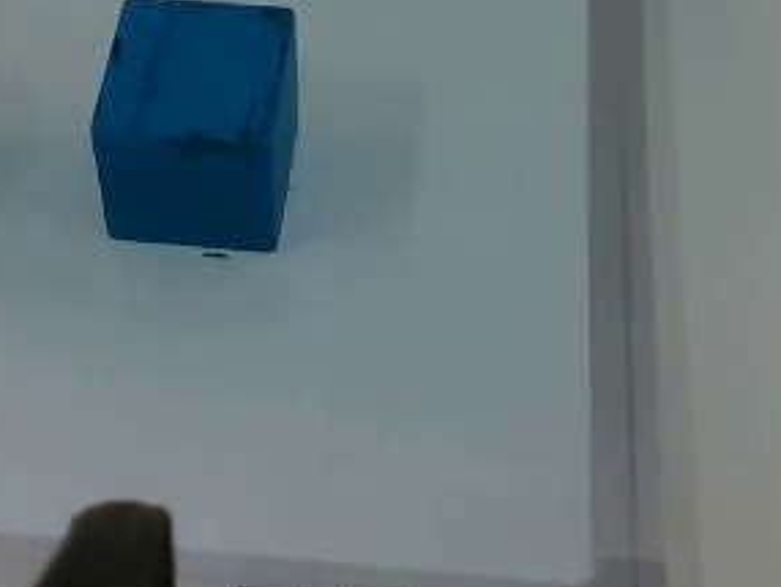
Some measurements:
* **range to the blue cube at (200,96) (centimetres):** 43.4
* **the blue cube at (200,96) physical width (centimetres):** 5.6
